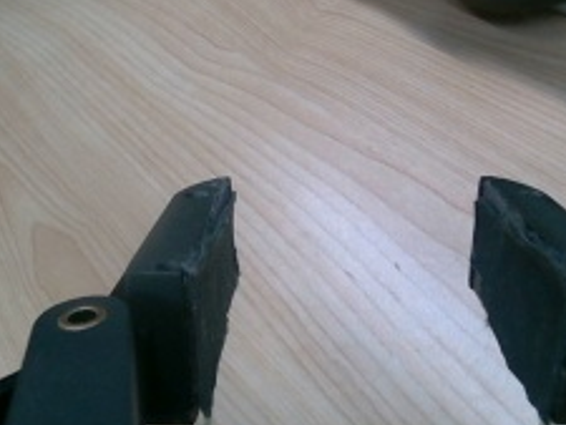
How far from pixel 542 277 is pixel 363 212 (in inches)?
5.43

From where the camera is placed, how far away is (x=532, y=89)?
0.723 ft

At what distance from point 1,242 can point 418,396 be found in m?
0.200

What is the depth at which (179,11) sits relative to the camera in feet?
1.049

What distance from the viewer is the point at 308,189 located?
22.7 centimetres

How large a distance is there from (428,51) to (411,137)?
51 millimetres

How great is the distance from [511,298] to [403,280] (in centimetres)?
10.9

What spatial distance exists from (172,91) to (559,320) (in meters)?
0.244

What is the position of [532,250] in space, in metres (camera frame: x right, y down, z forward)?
(0.037, 0.006, 0.078)

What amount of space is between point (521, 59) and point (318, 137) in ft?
0.311

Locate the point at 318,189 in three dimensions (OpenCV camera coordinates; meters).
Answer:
(0.015, -0.009, 0.225)

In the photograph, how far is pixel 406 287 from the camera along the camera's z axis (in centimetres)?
19.2

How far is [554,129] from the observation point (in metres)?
0.207

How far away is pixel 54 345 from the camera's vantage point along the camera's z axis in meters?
0.066

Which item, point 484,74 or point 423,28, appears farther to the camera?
point 423,28

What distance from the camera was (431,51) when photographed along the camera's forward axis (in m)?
0.247

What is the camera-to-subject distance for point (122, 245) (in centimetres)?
24.0

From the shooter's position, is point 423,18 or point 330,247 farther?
point 423,18

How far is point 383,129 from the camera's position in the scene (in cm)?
23.1

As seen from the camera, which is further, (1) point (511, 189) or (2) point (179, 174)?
(2) point (179, 174)

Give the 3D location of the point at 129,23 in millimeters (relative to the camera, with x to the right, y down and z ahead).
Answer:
(-91, -113, 328)

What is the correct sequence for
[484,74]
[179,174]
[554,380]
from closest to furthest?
1. [554,380]
2. [484,74]
3. [179,174]

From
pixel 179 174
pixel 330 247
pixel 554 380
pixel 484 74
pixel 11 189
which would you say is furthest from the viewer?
pixel 11 189
